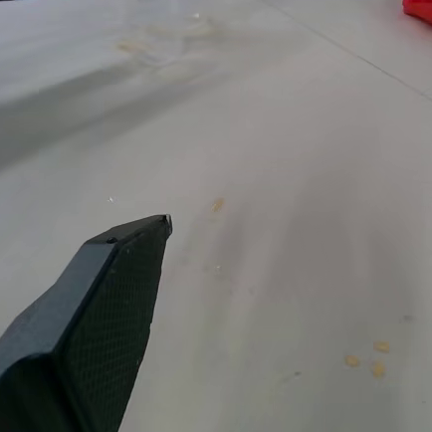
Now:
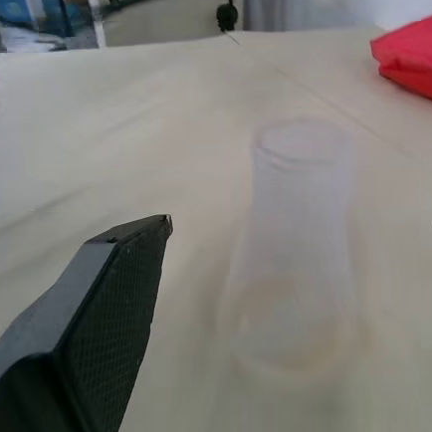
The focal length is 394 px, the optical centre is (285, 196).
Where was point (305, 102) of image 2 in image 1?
[313, 46]
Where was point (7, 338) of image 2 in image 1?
on the gripper
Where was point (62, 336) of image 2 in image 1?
on the gripper
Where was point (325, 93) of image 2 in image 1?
[339, 35]
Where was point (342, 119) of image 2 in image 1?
[357, 65]
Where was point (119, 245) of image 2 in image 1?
on the gripper
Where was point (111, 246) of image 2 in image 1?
on the gripper
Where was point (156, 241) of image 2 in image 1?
on the gripper
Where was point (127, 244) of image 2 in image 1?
on the gripper
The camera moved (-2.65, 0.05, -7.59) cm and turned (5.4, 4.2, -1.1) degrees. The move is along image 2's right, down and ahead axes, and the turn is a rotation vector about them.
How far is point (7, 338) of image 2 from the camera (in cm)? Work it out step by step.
In image 1: it moves with the camera, so can't triangulate
Estimated depth: about 5.7 cm
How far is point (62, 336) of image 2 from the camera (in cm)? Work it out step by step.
In image 1: it moves with the camera, so can't triangulate
Estimated depth: about 5.6 cm
